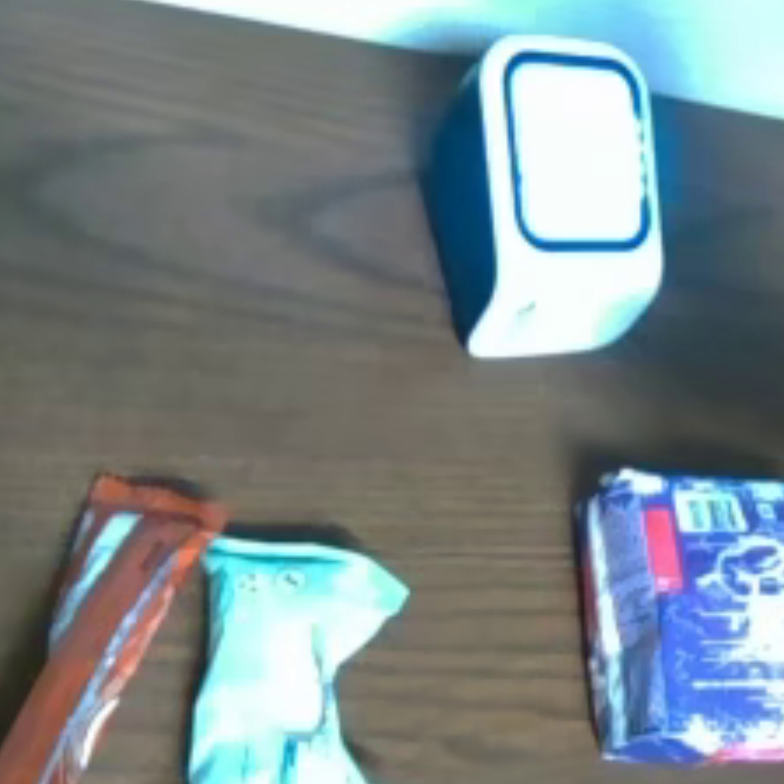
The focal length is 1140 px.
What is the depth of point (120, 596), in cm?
39.9
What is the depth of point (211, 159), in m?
0.495
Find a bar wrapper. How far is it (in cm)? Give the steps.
Position in the image: (726, 607)
Opposite edges: (725, 481), (744, 757)
Size in the image = √((744 - 725)² + (757 - 481)²) = 277 px
True size ≈ 11.9 cm
Distance = focal length · true size / size in the image = 1140 · 11.9 / 277 = 49.0 cm
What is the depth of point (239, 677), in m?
0.404
